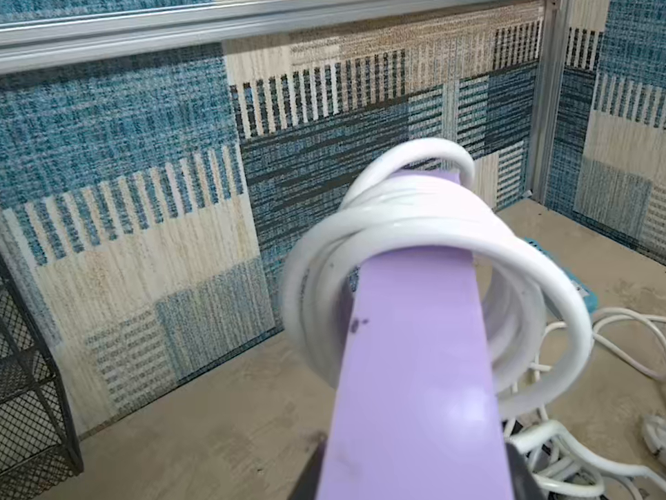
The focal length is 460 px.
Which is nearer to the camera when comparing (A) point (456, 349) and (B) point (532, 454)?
(A) point (456, 349)

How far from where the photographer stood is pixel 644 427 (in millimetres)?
454

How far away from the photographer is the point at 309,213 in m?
0.62

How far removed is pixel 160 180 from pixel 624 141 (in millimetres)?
684

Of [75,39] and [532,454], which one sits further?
[532,454]

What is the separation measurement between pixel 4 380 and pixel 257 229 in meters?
0.26

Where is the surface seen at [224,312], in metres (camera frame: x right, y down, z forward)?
(-0.124, 0.067, 0.604)

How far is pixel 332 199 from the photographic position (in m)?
0.63

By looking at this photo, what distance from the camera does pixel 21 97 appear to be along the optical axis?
0.41 m

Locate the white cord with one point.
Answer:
[426, 234]

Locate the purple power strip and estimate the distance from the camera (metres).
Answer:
(412, 393), 0.095 metres

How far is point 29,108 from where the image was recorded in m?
0.41

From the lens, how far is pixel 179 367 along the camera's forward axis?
1.960ft

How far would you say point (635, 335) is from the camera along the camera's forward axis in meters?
0.56

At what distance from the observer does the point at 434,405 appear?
0.304ft

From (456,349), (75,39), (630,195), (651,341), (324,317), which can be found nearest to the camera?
(456,349)

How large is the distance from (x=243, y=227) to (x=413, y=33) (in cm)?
32.0

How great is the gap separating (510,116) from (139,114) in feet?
1.92

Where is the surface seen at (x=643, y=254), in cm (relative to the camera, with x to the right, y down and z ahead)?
(54.5, 1.0, 73.5)
